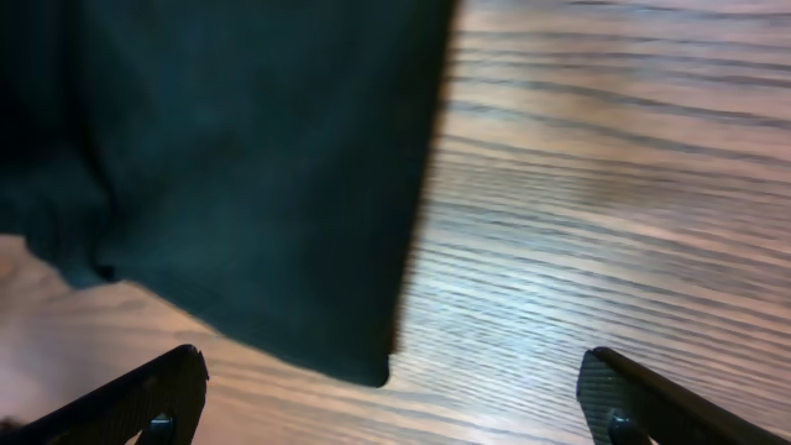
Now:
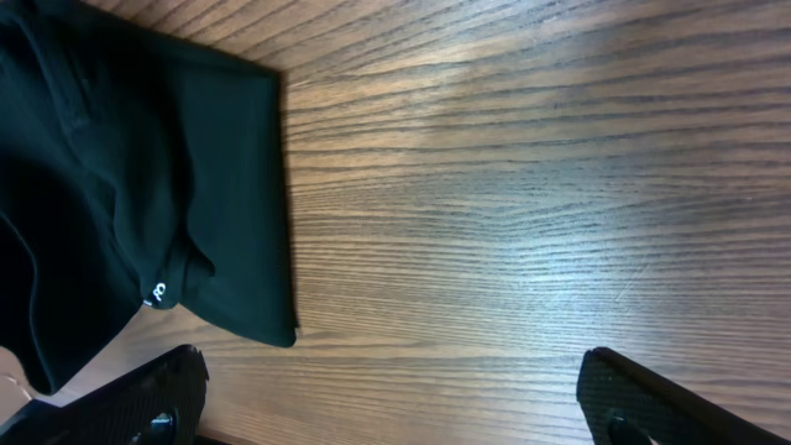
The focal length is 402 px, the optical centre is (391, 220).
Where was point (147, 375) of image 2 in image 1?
on the gripper
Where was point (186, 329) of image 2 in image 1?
[158, 329]
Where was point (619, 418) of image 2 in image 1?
on the gripper
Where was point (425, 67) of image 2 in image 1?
out of view
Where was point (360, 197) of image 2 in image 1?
[679, 203]
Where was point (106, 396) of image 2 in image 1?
on the gripper
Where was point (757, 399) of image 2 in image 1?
out of view
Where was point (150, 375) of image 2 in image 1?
on the gripper
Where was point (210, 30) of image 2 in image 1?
out of view
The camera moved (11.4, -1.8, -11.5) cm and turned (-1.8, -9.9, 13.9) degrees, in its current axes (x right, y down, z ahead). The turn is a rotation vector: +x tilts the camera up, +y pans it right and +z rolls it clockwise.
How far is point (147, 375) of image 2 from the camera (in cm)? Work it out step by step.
Match in image 1: it moves with the camera, so can't triangulate
Depth by eye ≈ 7.4 cm
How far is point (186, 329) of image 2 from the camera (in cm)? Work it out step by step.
Match in image 1: (158, 329)
Lens distortion: small
Without the rotation = (158, 329) rotated by (1.8, 9.9, -13.9) degrees = (272, 349)
Disparity in x = 272 − 186 = 86 px
Pixels from centre = 272 − 391 = -119 px
Depth = (focal length × move right − pixels from centre × move ahead) / disparity = (402 × 11.4 − (-119) × (-11.5)) / 86 = (4582.8 − 1368.5) / 86 = 3214.3 / 86 = 37.4 cm
